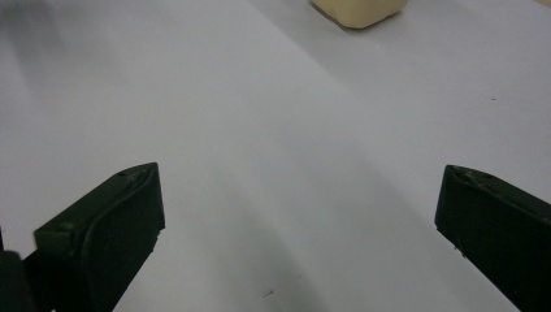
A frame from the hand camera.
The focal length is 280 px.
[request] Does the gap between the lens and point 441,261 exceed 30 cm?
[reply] nope
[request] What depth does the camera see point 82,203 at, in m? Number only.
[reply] 0.063
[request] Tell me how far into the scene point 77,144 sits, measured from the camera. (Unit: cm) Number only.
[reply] 20.7
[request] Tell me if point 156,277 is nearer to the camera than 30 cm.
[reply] yep
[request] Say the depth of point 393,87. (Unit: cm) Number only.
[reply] 23.2
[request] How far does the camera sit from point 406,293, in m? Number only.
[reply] 0.155
